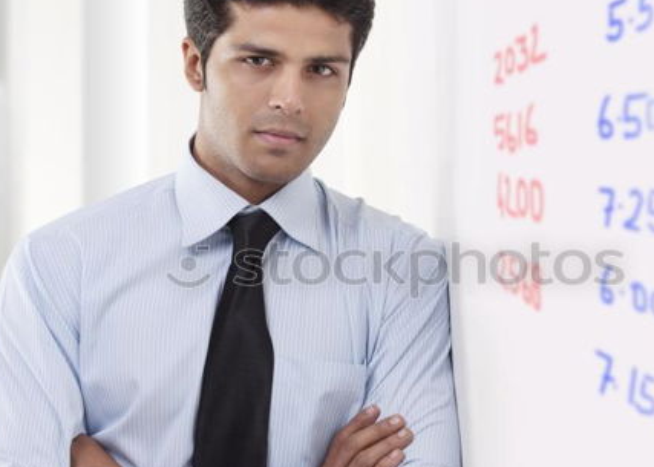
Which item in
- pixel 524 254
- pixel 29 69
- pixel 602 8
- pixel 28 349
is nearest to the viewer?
pixel 602 8

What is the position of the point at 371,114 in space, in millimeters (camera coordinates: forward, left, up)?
(2193, -85, 229)

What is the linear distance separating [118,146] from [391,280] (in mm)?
1760

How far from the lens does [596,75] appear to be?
933mm

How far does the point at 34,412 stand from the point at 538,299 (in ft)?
1.97

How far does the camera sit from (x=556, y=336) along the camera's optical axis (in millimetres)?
1049

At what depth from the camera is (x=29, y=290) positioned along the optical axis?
139 cm

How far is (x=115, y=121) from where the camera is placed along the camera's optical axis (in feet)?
10.00

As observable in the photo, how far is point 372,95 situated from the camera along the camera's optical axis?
7.20 ft

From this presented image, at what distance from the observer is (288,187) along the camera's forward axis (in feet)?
4.71

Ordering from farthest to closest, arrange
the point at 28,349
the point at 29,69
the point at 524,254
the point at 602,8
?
the point at 29,69 → the point at 28,349 → the point at 524,254 → the point at 602,8

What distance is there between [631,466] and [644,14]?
1.12 feet

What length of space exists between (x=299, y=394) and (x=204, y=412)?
0.37ft

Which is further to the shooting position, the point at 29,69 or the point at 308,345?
the point at 29,69

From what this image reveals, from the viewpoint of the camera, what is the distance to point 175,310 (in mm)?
1388

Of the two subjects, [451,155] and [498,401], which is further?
[451,155]

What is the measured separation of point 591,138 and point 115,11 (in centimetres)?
232

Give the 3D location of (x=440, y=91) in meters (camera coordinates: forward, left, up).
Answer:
(1.51, -0.15, 0.19)

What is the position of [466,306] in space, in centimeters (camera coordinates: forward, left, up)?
(136, -17, -9)

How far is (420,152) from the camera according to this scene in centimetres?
168

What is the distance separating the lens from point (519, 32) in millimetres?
1143

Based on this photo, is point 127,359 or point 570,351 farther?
point 127,359

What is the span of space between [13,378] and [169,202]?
0.95 ft
